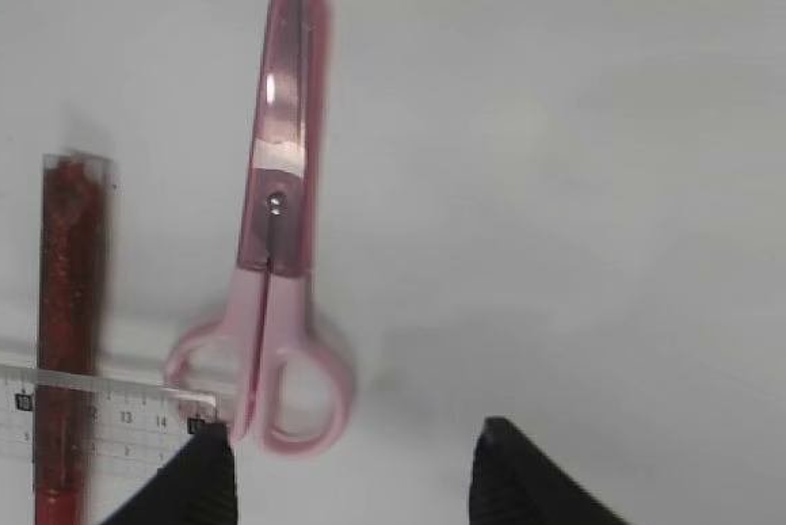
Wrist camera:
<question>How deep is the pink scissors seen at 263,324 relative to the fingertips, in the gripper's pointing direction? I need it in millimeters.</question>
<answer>Roughly 64 mm.</answer>
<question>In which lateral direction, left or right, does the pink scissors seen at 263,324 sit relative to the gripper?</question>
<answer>Left.</answer>
